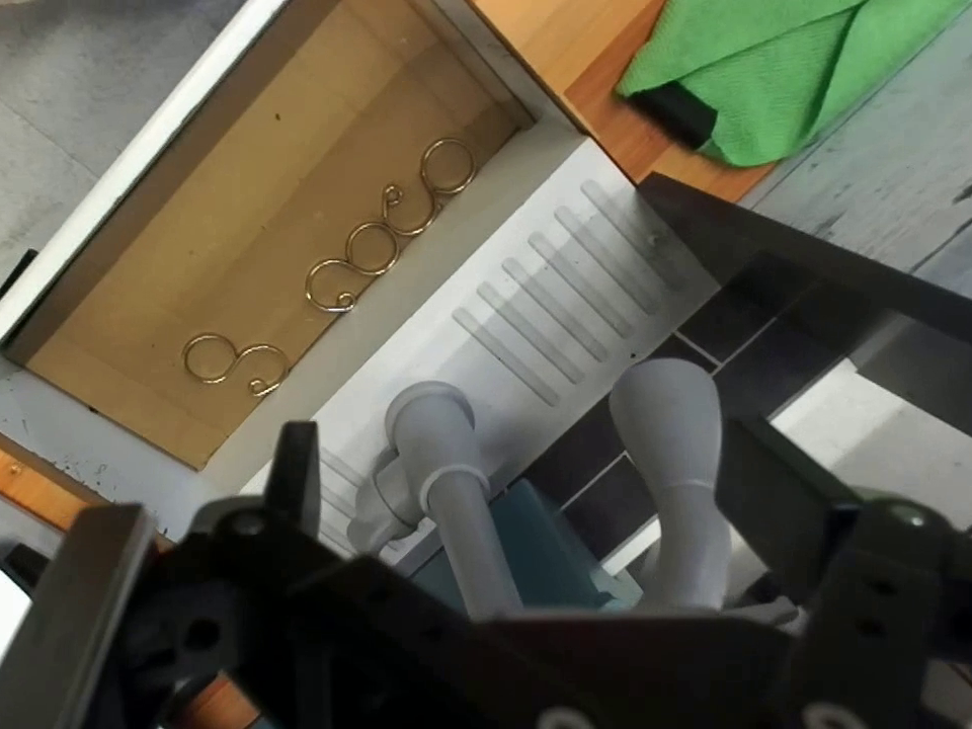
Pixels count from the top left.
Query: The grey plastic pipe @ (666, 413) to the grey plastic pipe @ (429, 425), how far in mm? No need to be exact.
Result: Approx. 150 millimeters.
